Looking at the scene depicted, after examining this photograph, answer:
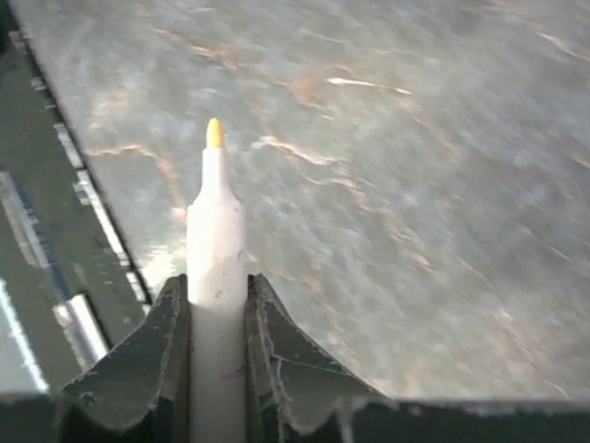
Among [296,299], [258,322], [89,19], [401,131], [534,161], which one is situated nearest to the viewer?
[258,322]

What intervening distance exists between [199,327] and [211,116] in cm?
17.5

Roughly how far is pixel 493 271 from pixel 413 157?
0.169ft

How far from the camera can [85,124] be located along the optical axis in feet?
1.060

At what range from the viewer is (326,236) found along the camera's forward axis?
0.840ft

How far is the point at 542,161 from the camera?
211mm

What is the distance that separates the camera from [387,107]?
0.236 m

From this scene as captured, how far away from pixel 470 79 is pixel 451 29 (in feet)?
0.065

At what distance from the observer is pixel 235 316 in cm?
12.2

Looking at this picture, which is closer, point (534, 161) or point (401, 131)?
point (534, 161)

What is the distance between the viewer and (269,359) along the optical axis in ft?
0.303

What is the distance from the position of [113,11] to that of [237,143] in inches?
4.15

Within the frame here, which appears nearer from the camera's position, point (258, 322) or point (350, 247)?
point (258, 322)

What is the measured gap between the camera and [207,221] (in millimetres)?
124

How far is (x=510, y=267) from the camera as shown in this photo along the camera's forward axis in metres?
0.221

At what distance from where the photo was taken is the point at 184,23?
0.279 m

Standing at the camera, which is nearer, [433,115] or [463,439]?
[463,439]

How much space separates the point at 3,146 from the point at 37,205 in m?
0.047

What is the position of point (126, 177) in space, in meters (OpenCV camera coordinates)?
(-0.092, -0.024, 0.312)

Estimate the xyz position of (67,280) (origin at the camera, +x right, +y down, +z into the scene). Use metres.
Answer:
(-0.139, 0.036, 0.347)

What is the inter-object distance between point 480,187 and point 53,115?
243 millimetres

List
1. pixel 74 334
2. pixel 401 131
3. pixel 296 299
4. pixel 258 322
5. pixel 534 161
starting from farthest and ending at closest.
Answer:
1. pixel 74 334
2. pixel 296 299
3. pixel 401 131
4. pixel 534 161
5. pixel 258 322

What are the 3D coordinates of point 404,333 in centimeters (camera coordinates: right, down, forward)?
(4.3, 4.5, 24.5)
